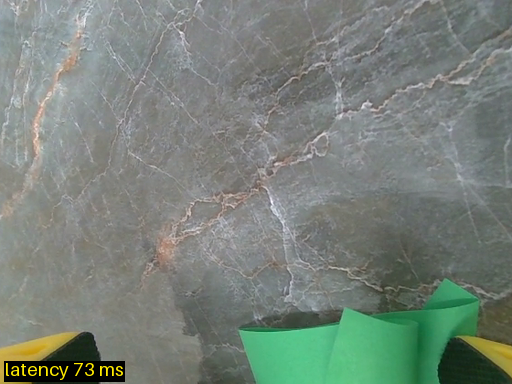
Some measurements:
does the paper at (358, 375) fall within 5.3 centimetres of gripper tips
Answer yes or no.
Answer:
yes
